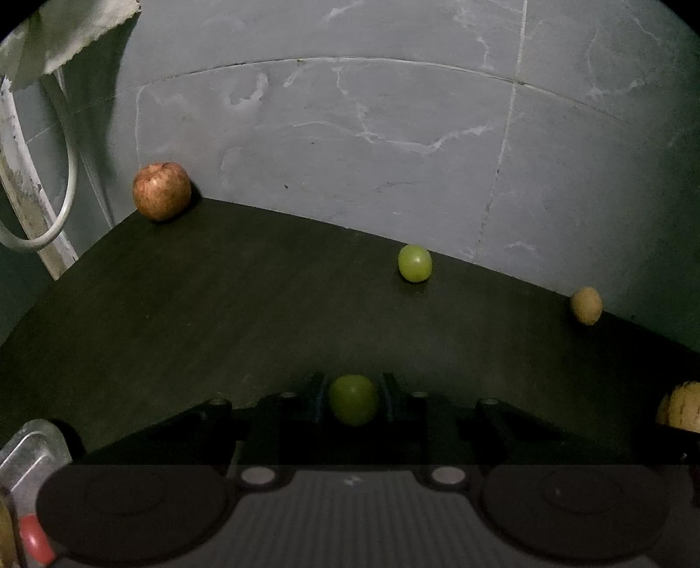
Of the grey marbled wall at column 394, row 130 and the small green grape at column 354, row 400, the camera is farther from the grey marbled wall.
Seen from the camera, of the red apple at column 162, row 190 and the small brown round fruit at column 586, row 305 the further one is the red apple.
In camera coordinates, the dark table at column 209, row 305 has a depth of 21cm.
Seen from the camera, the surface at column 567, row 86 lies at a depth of 13cm.
